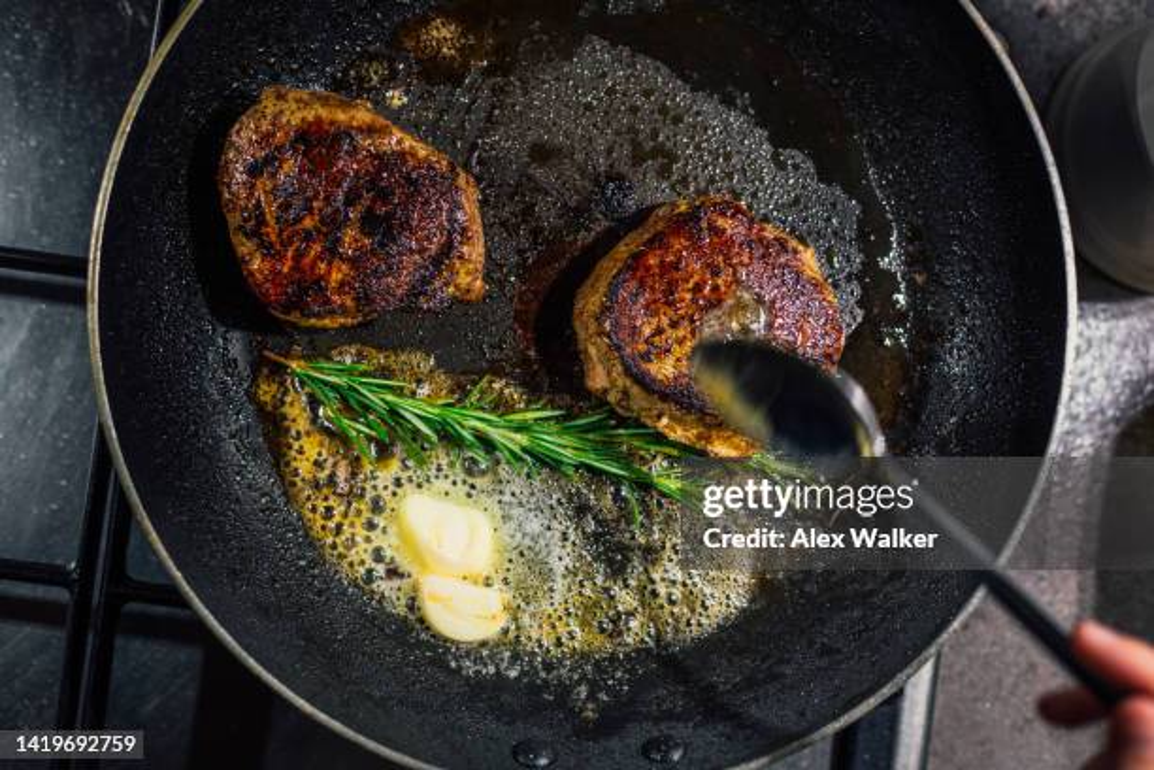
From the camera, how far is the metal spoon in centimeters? 42.0
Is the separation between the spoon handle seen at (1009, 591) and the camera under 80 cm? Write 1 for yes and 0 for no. 1
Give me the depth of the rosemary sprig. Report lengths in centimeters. 45.6
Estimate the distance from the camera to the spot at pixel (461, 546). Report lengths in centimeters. 46.5
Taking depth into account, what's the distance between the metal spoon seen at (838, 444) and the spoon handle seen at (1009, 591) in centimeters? 5.9
